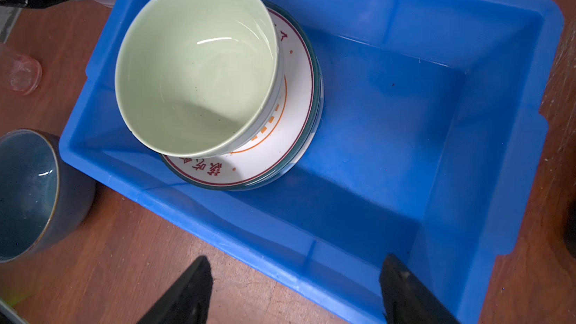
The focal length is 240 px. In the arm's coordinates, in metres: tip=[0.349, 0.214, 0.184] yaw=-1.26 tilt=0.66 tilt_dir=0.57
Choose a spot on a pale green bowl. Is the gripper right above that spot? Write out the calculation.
Pale green bowl: pixel (194, 63)
Going straight down, the gripper lands at: (323, 209)
Error right in the picture ≈ -0.136 m
Error up in the picture ≈ 0.152 m
Picture right, in the arm's axes = (cos(yaw), sin(yaw)) = (cos(-1.26), sin(-1.26)) = (0.306, -0.952)
Picture up, in the arm's axes = (-sin(yaw), cos(yaw)) = (0.952, 0.306)
Move = error right × picture right + error up × picture up = -0.136 × (0.306, -0.952) + 0.152 × (0.952, 0.306) = (0.103, 0.176) m
Target = tip + move = (0.349, 0.214) + (0.103, 0.176) = (0.452, 0.390) m
Distance to move = √(0.103² + 0.176²) = 0.204 m
Lined up (within 0.02 m)? 0.204 ≥ 0.02, so no
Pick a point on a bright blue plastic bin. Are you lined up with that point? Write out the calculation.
Bright blue plastic bin: pixel (391, 111)
Going straight down, the gripper lands at: (323, 209)
Error right in the picture ≈ 0.078 m
Error up in the picture ≈ 0.099 m
Picture right, in the arm's axes = (cos(yaw), sin(yaw)) = (cos(-1.26), sin(-1.26)) = (0.306, -0.952)
Picture up, in the arm's axes = (-sin(yaw), cos(yaw)) = (0.952, 0.306)
Move = error right × picture right + error up × picture up = 0.078 × (0.306, -0.952) + 0.099 × (0.952, 0.306) = (0.118, -0.044) m
Target = tip + move = (0.349, 0.214) + (0.118, -0.044) = (0.467, 0.170) m
Distance to move = √(0.118² + (-0.044)²) = 0.126 m
Lined up (within 0.02 m)? 0.126 ≥ 0.02, so no
